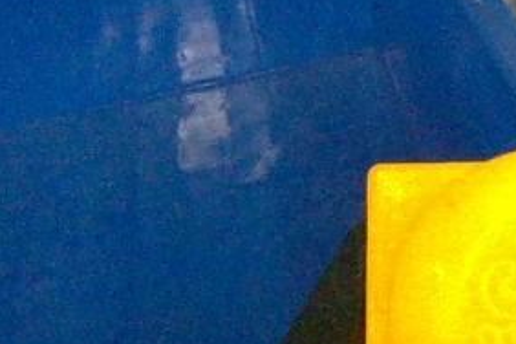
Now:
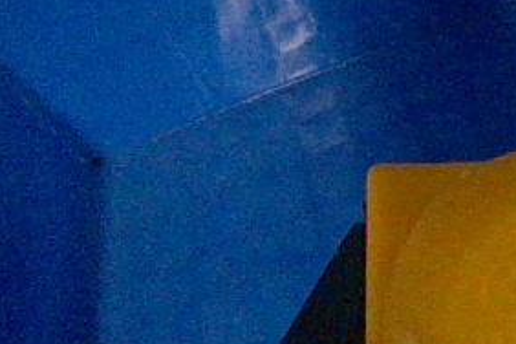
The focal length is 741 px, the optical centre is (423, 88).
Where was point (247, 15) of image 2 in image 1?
[119, 37]
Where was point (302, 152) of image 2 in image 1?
[141, 146]
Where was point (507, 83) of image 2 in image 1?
[304, 114]
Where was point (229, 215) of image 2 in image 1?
[73, 182]
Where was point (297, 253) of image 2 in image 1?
[116, 212]
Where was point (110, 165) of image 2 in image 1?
out of view
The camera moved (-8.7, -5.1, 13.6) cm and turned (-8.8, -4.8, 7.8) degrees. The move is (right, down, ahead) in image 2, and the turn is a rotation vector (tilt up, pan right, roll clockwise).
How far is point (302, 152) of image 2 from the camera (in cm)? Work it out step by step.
In image 1: (141, 146)
Lens distortion: small
Without the rotation = (141, 146) rotated by (8.8, 4.8, -7.8) degrees = (213, 65)
Disparity in x = 213 - 302 = -89 px
Pixels from centre = 213 - 423 = -210 px
Depth = (focal length * move right - pixels from centre * move ahead) / disparity = (741 * (-8.7) - (-210) * 13.6) / (-89) = (-6446.7 - (-2856)) / (-89) = -3590.7 / (-89) = 40.3 cm
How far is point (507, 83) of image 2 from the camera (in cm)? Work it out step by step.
In image 1: (304, 114)
Lens distortion: small
Without the rotation = (304, 114) rotated by (8.8, 4.8, -7.8) degrees = (363, 12)
Disparity in x = 363 - 507 = -144 px
Pixels from centre = 363 - 423 = -60 px
Depth = (focal length * move right - pixels from centre * move ahead) / disparity = (741 * (-8.7) - (-60) * 13.6) / (-144) = (-6446.7 - (-816)) / (-144) = -5630.7 / (-144) = 39.1 cm
